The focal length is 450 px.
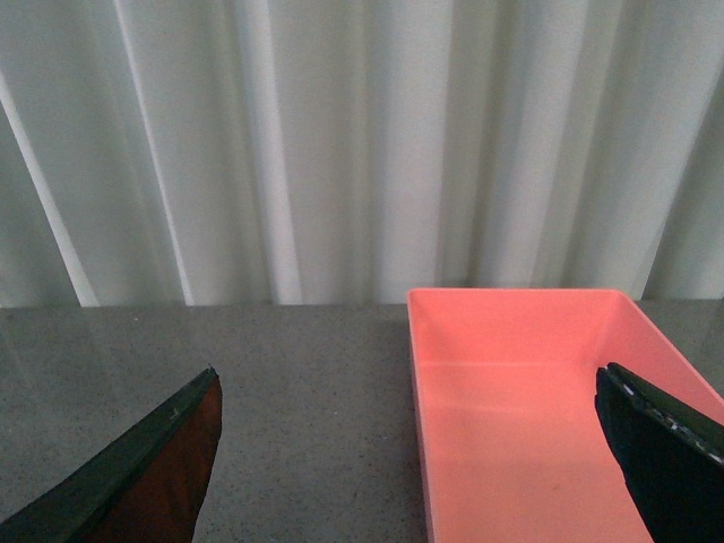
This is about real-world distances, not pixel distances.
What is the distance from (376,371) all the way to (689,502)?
482 mm

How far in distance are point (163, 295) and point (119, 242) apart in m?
0.111

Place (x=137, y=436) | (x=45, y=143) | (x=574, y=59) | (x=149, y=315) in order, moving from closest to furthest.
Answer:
(x=137, y=436), (x=574, y=59), (x=45, y=143), (x=149, y=315)

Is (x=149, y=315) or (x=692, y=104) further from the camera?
(x=149, y=315)

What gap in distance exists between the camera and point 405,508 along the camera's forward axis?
0.391m

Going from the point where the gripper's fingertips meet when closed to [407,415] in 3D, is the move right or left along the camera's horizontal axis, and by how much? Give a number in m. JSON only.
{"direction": "right", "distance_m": 0.041}

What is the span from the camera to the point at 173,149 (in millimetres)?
565

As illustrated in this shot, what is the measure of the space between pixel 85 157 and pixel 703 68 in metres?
0.759

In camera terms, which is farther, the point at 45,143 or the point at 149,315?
the point at 149,315

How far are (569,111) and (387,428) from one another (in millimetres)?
425

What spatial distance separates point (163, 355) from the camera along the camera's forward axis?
580mm

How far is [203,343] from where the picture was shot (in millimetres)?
604

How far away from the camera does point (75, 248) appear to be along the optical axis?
0.637m

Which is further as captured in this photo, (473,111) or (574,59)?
(473,111)

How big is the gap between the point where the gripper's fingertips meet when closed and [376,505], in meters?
0.344

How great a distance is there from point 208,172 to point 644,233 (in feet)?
1.971

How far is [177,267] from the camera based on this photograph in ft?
2.164

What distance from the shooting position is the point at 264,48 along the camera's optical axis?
1.665 ft

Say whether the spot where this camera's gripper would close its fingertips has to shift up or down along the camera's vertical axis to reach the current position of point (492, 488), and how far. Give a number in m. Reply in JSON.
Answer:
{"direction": "down", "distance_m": 0.168}

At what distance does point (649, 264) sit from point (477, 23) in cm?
41.3

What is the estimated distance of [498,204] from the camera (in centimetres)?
61.9

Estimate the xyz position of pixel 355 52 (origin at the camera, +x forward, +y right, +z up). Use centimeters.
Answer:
(53.9, -0.8, 27.0)

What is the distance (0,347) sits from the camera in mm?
597

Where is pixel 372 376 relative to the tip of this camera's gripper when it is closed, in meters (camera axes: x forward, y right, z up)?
(0.444, 0.005, -0.097)

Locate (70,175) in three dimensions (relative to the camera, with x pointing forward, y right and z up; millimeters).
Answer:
(591, -387, 134)

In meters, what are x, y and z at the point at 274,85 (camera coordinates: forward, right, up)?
(0.523, -0.103, 0.224)

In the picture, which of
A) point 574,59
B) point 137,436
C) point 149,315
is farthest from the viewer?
point 149,315
